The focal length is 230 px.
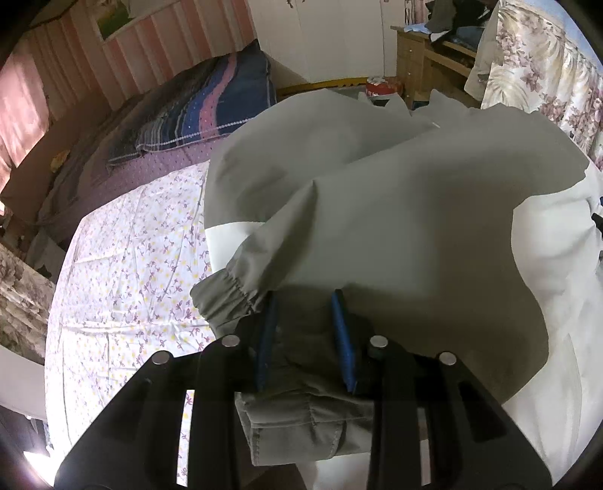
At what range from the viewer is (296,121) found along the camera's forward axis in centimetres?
15.2

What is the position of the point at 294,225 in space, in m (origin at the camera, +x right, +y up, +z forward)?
(-0.004, 0.009, 0.127)

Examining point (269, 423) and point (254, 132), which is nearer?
point (269, 423)

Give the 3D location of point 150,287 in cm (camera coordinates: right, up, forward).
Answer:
(-12.5, -3.7, 15.8)

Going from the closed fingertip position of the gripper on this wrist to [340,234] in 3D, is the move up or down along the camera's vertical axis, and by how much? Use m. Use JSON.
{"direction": "up", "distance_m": 0.039}

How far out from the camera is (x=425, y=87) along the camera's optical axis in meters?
1.220

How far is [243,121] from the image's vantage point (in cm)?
87.3

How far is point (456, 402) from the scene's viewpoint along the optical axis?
44 mm

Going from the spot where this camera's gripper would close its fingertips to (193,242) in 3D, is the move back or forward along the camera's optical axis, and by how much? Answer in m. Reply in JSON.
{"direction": "forward", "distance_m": 0.045}

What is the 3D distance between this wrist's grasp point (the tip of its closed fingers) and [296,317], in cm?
1.5

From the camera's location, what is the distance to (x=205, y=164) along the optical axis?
231 mm

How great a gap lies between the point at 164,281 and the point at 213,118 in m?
0.976

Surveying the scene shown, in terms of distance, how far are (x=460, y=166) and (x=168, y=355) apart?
18.2cm

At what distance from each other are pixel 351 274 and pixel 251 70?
5.319 ft

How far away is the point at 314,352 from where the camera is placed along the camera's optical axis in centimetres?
10.9

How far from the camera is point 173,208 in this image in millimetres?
203

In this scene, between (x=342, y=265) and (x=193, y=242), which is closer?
(x=342, y=265)

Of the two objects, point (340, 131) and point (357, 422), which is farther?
point (340, 131)

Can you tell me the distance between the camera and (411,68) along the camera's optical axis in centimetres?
123.2

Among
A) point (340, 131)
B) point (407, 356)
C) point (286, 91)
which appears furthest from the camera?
point (286, 91)

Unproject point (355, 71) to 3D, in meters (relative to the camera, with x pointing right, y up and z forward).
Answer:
(0.570, 1.813, 1.925)

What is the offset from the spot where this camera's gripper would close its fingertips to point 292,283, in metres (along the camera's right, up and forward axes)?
(-0.005, 0.013, -0.008)

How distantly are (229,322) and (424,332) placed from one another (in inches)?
4.20

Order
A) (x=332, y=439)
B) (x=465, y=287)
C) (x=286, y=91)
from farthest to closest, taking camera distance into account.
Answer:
(x=286, y=91)
(x=465, y=287)
(x=332, y=439)

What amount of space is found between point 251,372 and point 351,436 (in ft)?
0.248

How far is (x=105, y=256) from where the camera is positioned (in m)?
0.190
